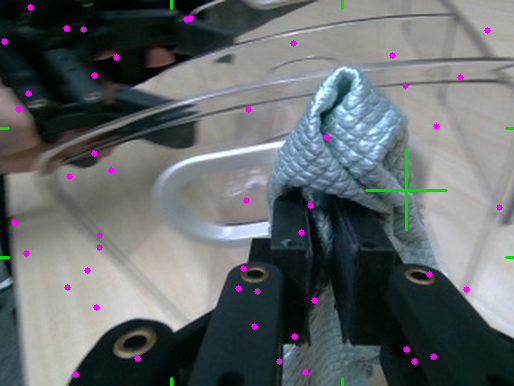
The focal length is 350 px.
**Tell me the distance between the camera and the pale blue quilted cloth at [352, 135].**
83 millimetres

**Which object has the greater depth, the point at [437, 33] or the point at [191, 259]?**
the point at [437, 33]

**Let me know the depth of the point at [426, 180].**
242 millimetres

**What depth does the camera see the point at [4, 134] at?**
205 millimetres

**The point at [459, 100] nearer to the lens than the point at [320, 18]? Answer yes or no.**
yes

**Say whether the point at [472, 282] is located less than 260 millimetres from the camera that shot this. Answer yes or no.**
yes

